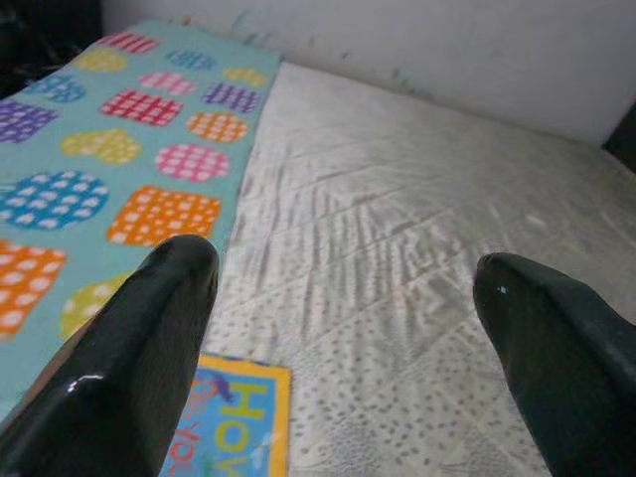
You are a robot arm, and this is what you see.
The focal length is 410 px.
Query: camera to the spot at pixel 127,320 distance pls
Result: 6.5 cm
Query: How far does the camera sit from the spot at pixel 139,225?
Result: 55.8 cm
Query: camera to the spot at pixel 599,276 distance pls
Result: 78.7 cm
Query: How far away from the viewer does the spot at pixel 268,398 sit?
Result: 41.8 cm
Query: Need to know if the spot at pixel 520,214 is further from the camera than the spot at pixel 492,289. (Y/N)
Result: Y
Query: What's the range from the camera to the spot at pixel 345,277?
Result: 59.0 cm
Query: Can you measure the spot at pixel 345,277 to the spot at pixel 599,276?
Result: 54.2 cm
